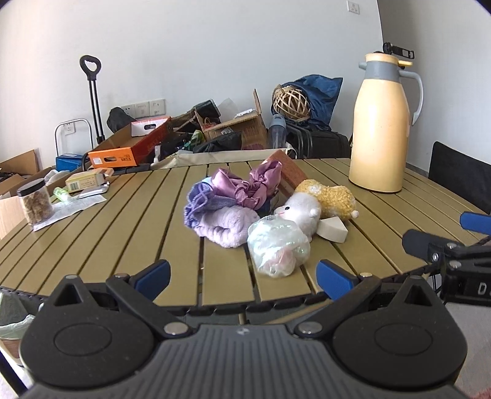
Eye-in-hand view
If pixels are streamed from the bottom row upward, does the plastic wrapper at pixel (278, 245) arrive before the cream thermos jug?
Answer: Yes
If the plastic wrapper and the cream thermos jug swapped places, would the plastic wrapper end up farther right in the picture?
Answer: Yes
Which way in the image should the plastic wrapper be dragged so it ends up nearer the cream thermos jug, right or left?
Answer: Right
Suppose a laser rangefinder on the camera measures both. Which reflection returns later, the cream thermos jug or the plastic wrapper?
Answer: The cream thermos jug
